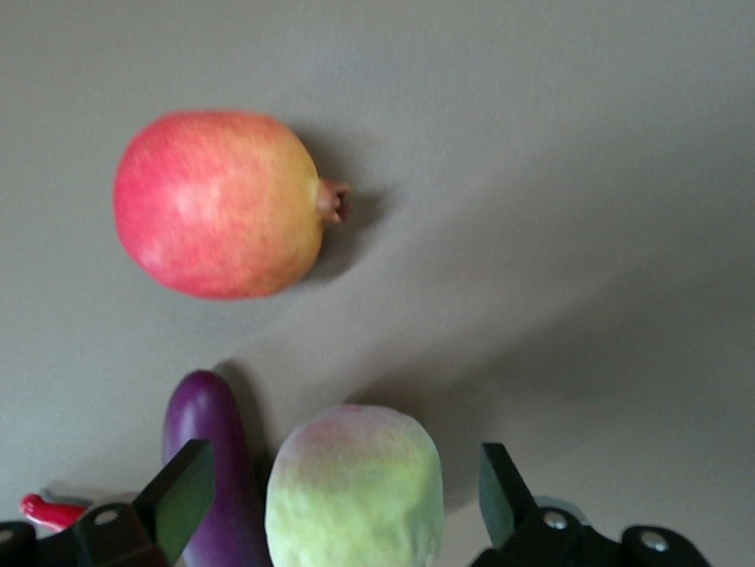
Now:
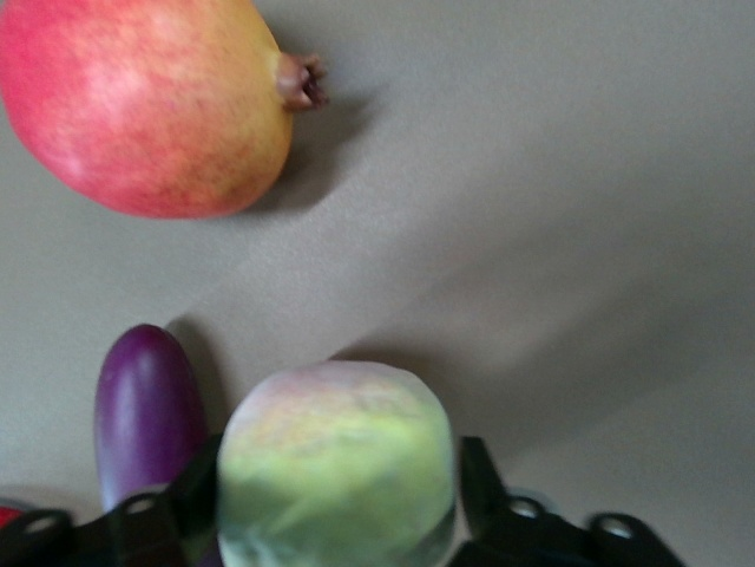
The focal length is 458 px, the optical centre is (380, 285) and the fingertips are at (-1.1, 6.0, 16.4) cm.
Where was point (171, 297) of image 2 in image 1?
[221, 345]
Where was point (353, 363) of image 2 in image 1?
[366, 409]
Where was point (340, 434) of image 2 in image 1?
[360, 475]
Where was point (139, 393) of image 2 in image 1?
[198, 426]
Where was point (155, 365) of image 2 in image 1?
[210, 404]
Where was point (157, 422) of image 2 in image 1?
[212, 449]
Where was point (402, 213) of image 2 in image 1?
[408, 285]
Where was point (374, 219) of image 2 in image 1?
[385, 289]
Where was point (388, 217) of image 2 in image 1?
[396, 288]
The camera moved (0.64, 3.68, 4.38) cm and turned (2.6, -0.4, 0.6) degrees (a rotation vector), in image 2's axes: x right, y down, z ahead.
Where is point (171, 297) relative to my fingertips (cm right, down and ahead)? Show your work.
In image 1: (221, 345)
Lens distortion: small
Without the rotation = (221, 345) rotated by (-2.6, 0.4, -0.6) degrees = (224, 368)
Shift in y = 368 - 297 = 71 px
Pixels from centre = 368 - 285 = 83 px
Depth = (focal length * move down - pixels from centre * move ahead) / shift = (458 * 3.68 - 83 * 4.38) / 71 = (1685.44 - 363.54) / 71 = 1321.9 / 71 = 18.6 cm
Right of the camera = (x - centre x) * depth / focal length = (171 - 380) * 18.6 / 458 = -8.5 cm
Down from the camera = (y - centre y) * depth / focal length = (297 - 285) * 18.6 / 458 = 0.5 cm
From the fingertips = (right, down, depth) - fingertips = (-8.5, 0.5, 18.6) - (-1.1, 6.0, 16.4) = (-7.4, -5.5, 2.2) cm
Between the fingers? no
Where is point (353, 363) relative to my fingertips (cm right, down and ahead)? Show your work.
In image 1: (366, 409)
Lens distortion: small
Without the rotation = (366, 409) rotated by (-2.6, 0.4, -0.6) degrees = (370, 432)
Shift in y = 432 - 363 = 69 px
Pixels from centre = 432 - 285 = 147 px
Depth = (focal length * move down - pixels from centre * move ahead) / shift = (458 * 3.68 - 147 * 4.38) / 69 = (1685.44 - 643.86) / 69 = 1041.58 / 69 = 15.1 cm
Right of the camera = (x - centre x) * depth / focal length = (353 - 380) * 15.1 / 458 = -0.9 cm
Down from the camera = (y - centre y) * depth / focal length = (363 - 285) * 15.1 / 458 = 2.6 cm
From the fingertips = (right, down, depth) - fingertips = (-0.9, 2.6, 15.1) - (-1.1, 6.0, 16.4) = (0.2, -3.4, -1.3) cm
Between the fingers? no
